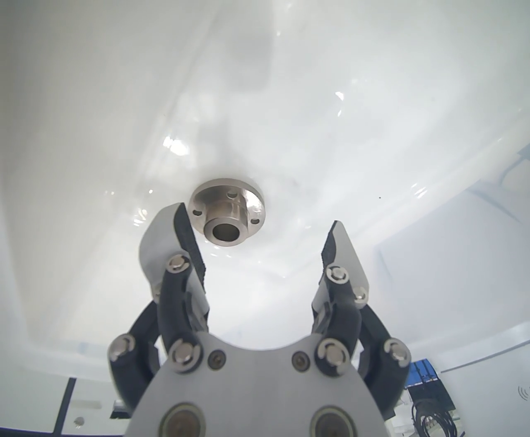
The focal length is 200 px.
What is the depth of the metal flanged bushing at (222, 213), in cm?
13.6
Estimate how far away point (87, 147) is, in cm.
10.9
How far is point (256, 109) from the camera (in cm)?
10.4
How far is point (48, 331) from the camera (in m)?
0.301
